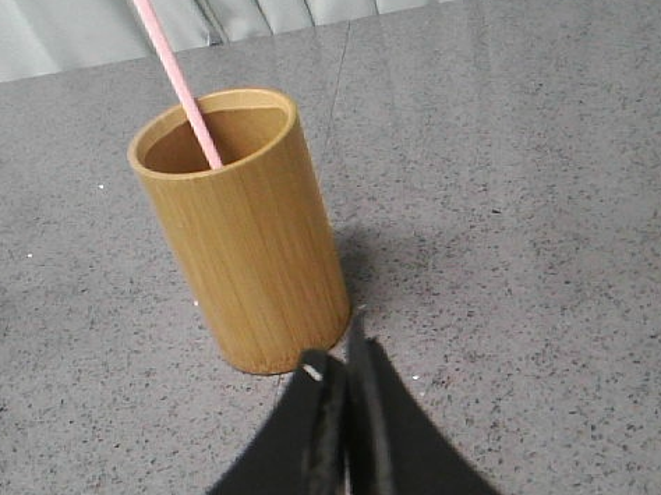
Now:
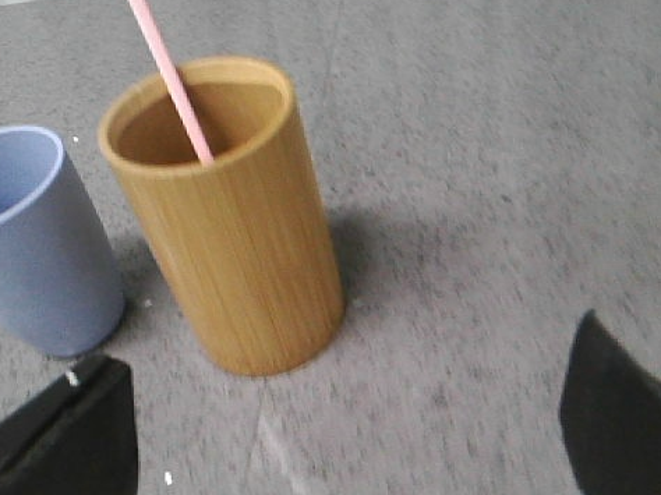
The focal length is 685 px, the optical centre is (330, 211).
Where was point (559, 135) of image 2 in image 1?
[543, 156]
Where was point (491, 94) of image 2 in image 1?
[480, 125]
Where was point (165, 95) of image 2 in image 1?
[184, 121]
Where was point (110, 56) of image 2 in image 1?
[133, 114]
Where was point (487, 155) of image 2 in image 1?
[478, 176]
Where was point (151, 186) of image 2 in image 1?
[174, 187]
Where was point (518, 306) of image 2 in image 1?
[509, 300]
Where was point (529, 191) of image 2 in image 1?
[517, 204]
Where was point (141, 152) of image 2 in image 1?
[164, 168]
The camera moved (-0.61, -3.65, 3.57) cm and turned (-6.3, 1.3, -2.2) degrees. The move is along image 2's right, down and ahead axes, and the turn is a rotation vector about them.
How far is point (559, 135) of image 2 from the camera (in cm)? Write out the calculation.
In image 1: (543, 156)
Lens distortion: small
Without the rotation = (543, 156) rotated by (6.3, -1.3, 2.2) degrees = (532, 88)
Shift in y = 88 - 135 = -47 px
Pixels from centre = 88 - 211 = -123 px
Depth = (focal length * move down - pixels from centre * move ahead) / shift = (685 * (-3.65) - (-123) * 3.57) / (-47) = (-2500.25 - (-439.11)) / (-47) = -2061.14 / (-47) = 43.9 cm
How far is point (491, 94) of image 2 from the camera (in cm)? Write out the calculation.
In image 1: (480, 125)
Lens distortion: small
Without the rotation = (480, 125) rotated by (6.3, -1.3, 2.2) degrees = (471, 53)
Shift in y = 53 - 94 = -41 px
Pixels from centre = 53 - 211 = -158 px
Depth = (focal length * move down - pixels from centre * move ahead) / shift = (685 * (-3.65) - (-158) * 3.57) / (-41) = (-2500.25 - (-564.06)) / (-41) = -1936.19 / (-41) = 47.2 cm
